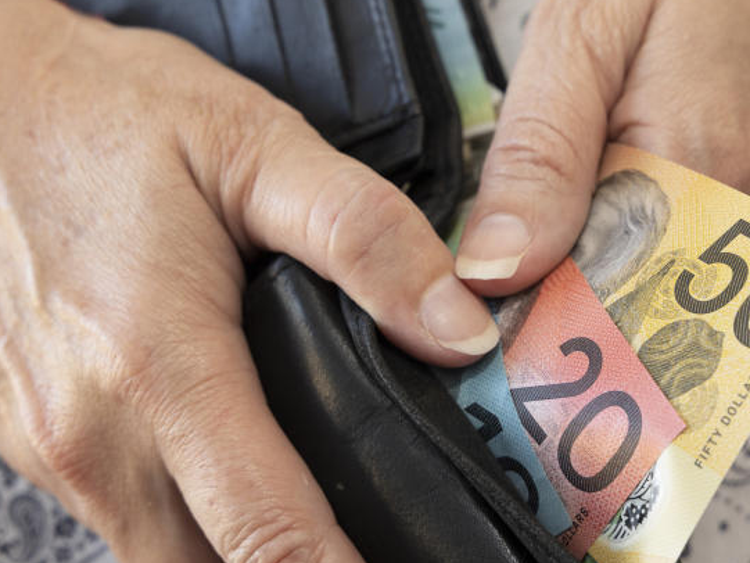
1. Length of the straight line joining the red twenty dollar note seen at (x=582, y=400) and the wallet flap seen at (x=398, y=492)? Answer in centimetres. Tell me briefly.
My estimate is 3.2 cm.
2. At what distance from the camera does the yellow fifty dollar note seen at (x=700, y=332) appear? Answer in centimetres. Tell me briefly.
Somewhere near 19.3 cm.
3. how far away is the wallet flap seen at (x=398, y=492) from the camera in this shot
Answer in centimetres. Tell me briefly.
19.1 cm.
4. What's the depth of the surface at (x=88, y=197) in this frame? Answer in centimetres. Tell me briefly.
Depth: 21.5 cm.
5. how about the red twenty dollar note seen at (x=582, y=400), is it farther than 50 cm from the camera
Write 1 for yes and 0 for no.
0
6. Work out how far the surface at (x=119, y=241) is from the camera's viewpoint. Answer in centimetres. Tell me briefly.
I'd say 21.1 cm.
